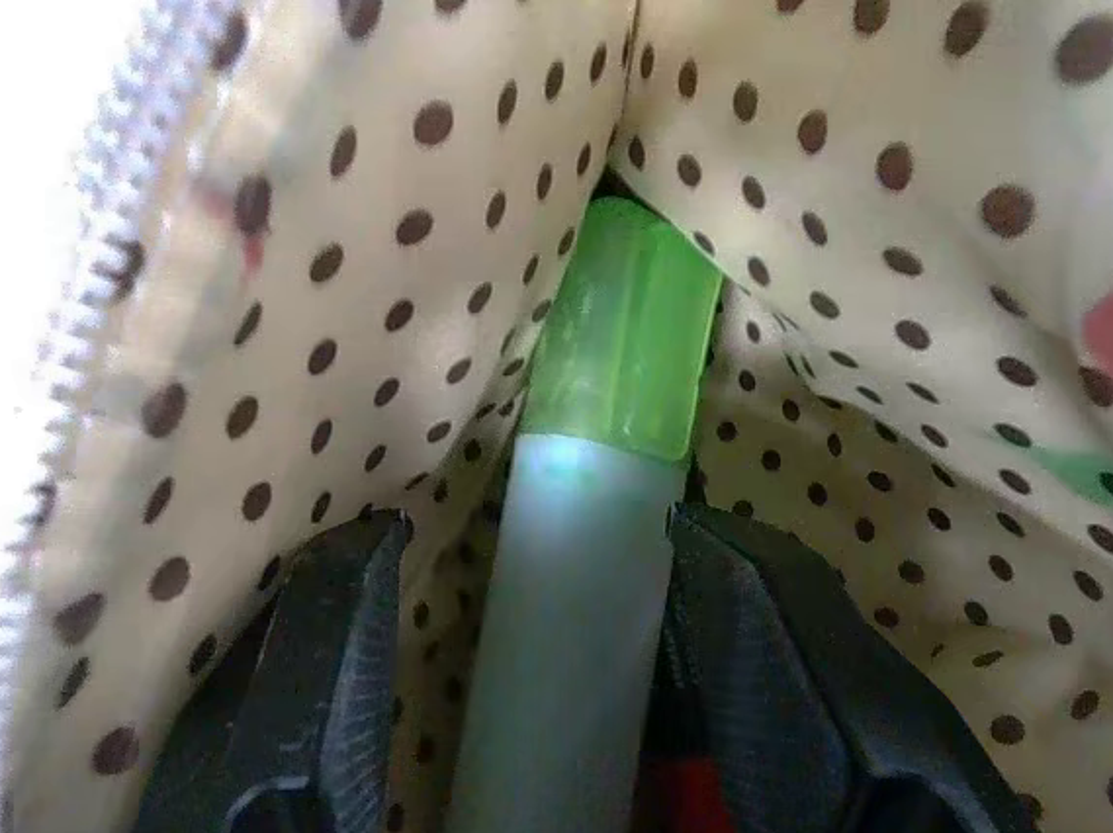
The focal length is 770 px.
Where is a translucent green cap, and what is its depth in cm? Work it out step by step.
Pixel: (624, 333)
Edge pixels: (604, 440), (651, 216)
Apparent span = sqrt((651 - 604)^2 + (440 - 216)^2) = 229 px
Physical span ≈ 3.4 cm
Depth = focal length * physical span / apparent span = 770 * 3.4 / 229 = 11.4 cm
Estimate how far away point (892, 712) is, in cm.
6.2
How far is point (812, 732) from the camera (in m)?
0.063
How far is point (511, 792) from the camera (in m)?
0.111
